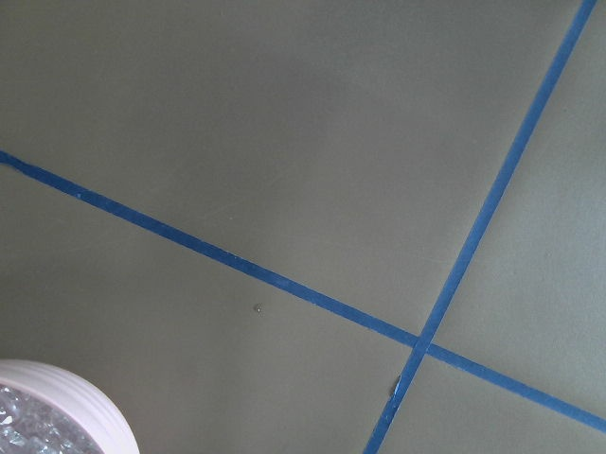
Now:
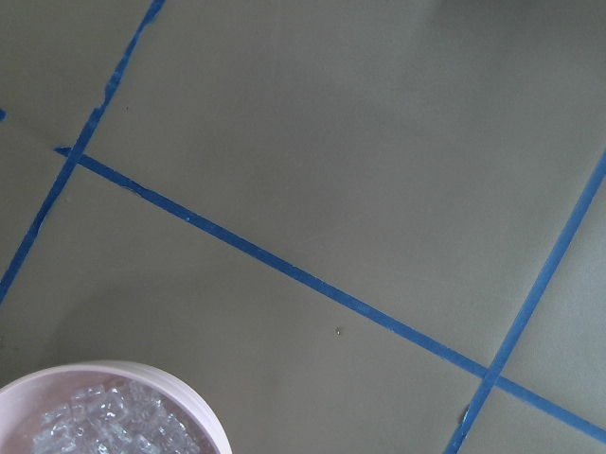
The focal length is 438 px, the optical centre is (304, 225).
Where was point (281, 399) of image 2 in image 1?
[199, 385]
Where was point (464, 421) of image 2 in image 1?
[395, 393]
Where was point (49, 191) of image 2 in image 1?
out of view
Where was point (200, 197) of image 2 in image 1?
[90, 170]
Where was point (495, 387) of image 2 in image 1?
[427, 355]
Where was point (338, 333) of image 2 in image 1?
[256, 310]
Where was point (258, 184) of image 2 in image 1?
[156, 152]
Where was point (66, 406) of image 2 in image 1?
out of view
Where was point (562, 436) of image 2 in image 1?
[499, 401]
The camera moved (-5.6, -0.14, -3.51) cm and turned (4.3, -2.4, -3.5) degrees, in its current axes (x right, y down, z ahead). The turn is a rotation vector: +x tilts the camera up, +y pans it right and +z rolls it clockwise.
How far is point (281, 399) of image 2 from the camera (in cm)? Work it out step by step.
Same point in image 1: (199, 385)
Lens distortion: small
Without the rotation = (199, 385) rotated by (-4.3, 2.4, 3.5) degrees = (205, 415)
Disparity in x = 205 - 281 = -76 px
Pixels from centre = 205 - 304 = -99 px
Depth = (focal length * move right - pixels from centre * move ahead) / disparity = (438 * (-5.6) - (-99) * (-3.51)) / (-76) = (-2452.8 - 347.49) / (-76) = -2800.29 / (-76) = 36.8 cm
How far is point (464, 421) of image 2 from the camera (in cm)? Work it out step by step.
Same point in image 1: (395, 393)
Lens distortion: small
Without the rotation = (395, 393) rotated by (-4.3, 2.4, 3.5) degrees = (406, 440)
Disparity in x = 406 - 464 = -58 px
Pixels from centre = 406 - 304 = 102 px
Depth = (focal length * move right - pixels from centre * move ahead) / disparity = (438 * (-5.6) - 102 * (-3.51)) / (-58) = (-2452.8 - (-358.02)) / (-58) = -2094.78 / (-58) = 36.1 cm
